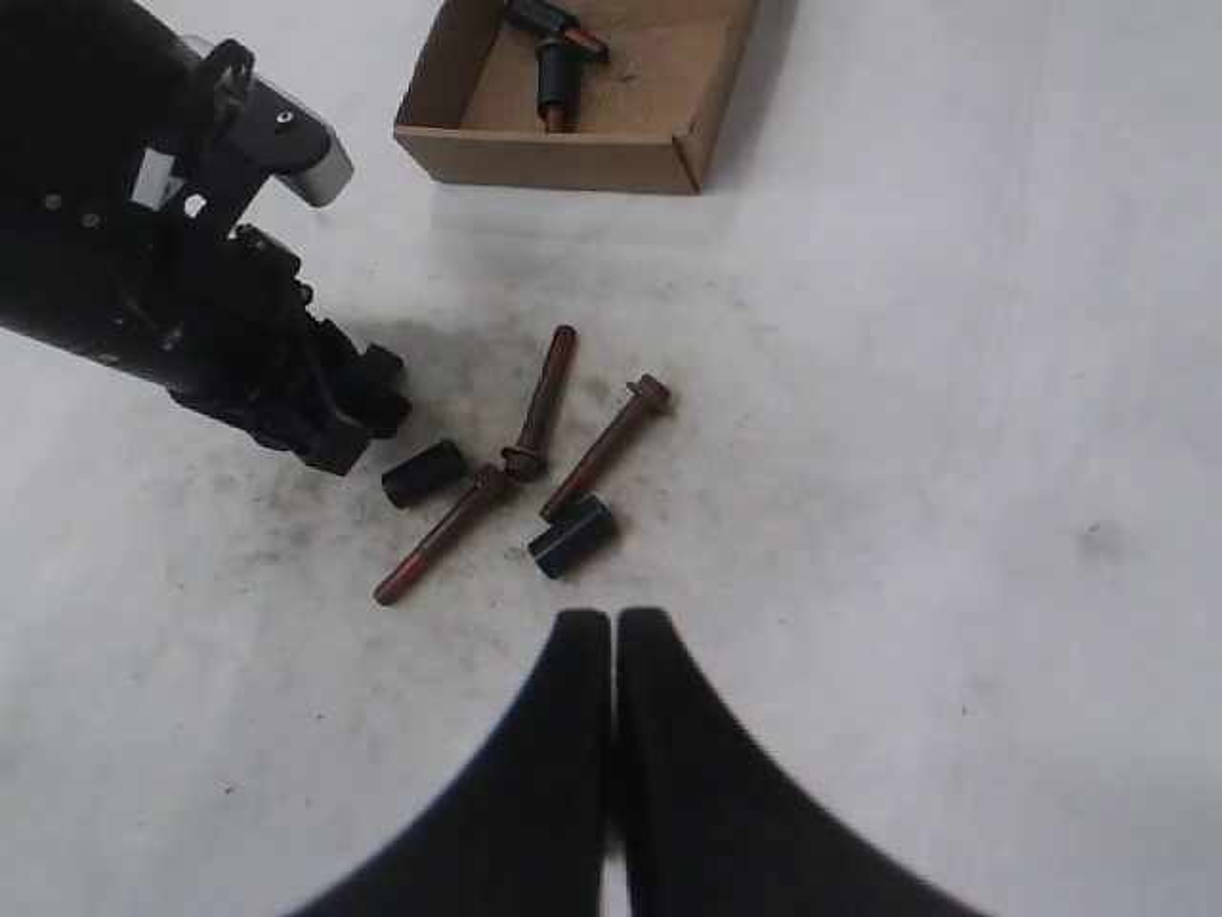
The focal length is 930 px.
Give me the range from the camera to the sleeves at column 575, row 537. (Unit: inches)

Somewhere near 14.7 inches.

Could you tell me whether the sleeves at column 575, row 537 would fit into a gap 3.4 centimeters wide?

Yes

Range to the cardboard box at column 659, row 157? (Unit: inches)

About 16.5 inches from the camera.

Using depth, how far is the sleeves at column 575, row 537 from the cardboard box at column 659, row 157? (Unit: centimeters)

Approximately 17.4 centimeters.

